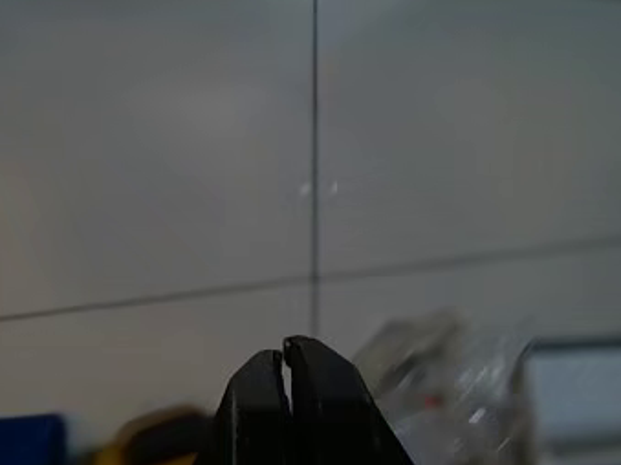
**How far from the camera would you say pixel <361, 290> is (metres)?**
0.802 metres

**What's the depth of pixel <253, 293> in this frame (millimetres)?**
760 millimetres

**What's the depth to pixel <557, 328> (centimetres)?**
89.6 centimetres

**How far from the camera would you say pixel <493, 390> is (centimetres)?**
86.8 centimetres

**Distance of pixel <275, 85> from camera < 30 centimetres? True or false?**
false

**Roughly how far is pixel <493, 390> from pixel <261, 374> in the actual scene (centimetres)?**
81.9 centimetres

